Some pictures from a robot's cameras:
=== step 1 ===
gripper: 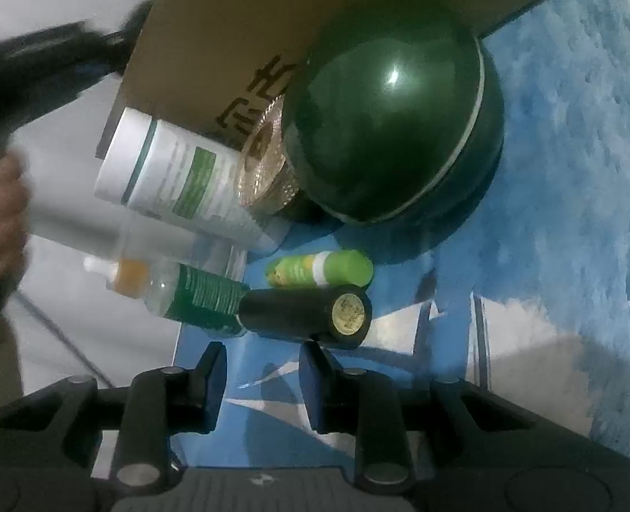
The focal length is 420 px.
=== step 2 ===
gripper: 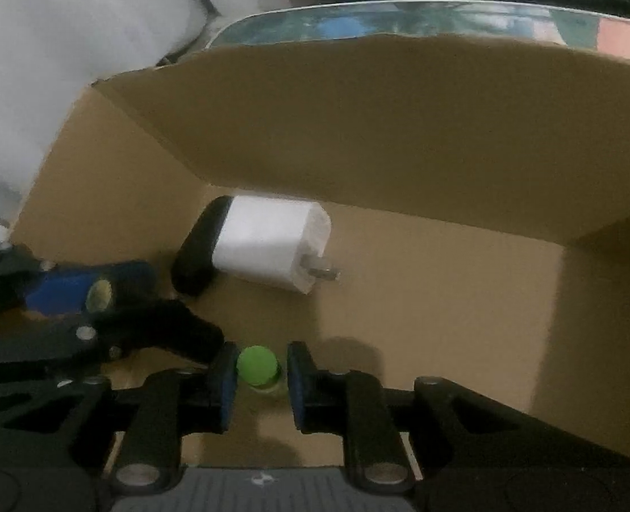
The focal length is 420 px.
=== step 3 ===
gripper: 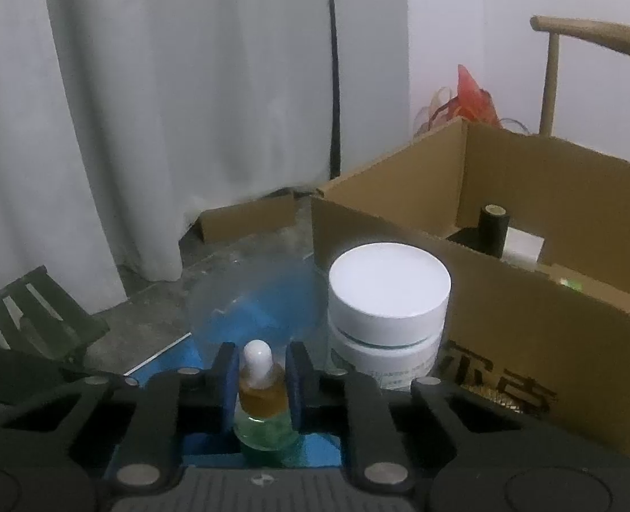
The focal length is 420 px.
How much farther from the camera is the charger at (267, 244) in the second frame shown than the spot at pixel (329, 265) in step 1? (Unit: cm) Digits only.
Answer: 4.1
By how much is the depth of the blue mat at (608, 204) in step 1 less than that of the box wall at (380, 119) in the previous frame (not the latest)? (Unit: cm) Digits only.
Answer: 5.5
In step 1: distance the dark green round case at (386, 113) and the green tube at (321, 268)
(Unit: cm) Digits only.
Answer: 7.4
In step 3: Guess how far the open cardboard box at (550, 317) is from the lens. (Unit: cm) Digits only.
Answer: 15.6
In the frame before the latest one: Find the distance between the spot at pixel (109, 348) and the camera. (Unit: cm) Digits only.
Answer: 12.9
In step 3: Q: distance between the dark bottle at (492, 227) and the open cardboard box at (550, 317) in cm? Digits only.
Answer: 12.6
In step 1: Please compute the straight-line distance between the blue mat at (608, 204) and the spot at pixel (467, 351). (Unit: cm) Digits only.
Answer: 5.6
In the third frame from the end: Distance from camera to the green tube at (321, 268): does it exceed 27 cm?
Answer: No.
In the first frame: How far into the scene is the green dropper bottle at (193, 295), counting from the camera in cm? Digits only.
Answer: 21.2
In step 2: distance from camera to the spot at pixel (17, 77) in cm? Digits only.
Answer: 75.4
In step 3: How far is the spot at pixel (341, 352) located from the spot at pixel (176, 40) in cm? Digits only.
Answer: 102.8
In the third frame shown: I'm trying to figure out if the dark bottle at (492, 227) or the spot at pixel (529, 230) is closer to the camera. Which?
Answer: dark bottle at (492, 227)
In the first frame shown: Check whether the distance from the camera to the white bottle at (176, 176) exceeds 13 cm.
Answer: Yes.
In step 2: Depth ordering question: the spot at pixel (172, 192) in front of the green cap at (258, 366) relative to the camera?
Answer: No.
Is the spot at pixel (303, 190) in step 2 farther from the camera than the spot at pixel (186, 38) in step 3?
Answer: No.
